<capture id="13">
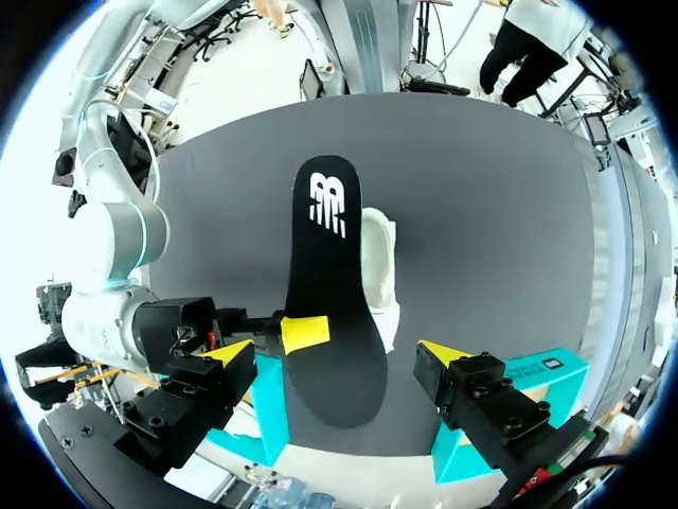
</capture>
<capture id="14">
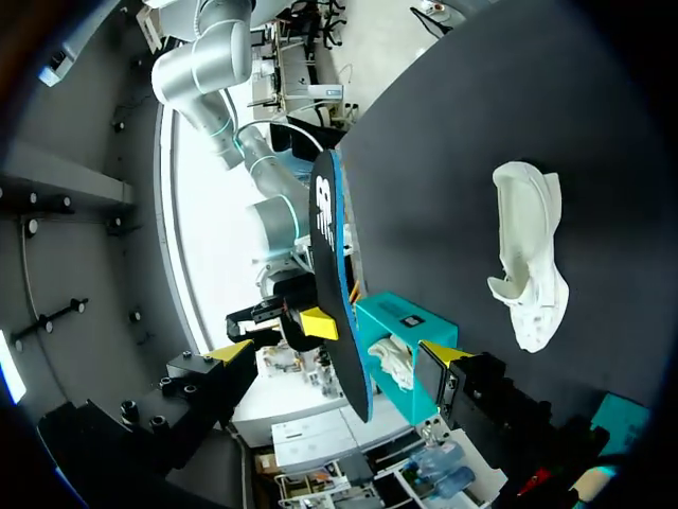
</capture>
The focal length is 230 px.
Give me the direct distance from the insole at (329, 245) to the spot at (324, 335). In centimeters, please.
9.1 cm.

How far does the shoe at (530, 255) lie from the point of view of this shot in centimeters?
22.4 cm.

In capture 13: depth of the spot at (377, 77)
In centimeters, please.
62.5 cm.

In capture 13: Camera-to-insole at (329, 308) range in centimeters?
17.8 cm.

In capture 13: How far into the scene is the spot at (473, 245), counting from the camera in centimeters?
41.0 cm.

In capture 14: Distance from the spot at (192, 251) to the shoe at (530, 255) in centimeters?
343.0 cm.

